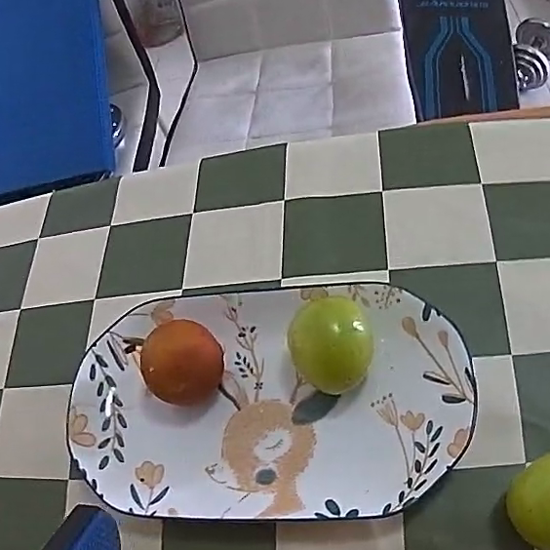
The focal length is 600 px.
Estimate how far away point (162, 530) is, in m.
0.37
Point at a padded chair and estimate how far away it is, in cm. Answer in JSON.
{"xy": [286, 5], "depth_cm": 95.4}
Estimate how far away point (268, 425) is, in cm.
38.6
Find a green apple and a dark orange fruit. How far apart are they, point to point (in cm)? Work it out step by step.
Green apple: at (332, 343), depth ≈ 35.5 cm
Dark orange fruit: at (180, 363), depth ≈ 36.0 cm
Difference in the image plane ≈ 9.4 cm
Depth difference = 36.0 − 35.5 = 0.5 cm
Total distance = √(difference in the image plane² + depth difference²) = √(9.4² + 0.5²) = 9.4 cm
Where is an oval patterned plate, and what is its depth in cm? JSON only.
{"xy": [198, 473], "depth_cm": 37.6}
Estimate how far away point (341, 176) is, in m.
0.48
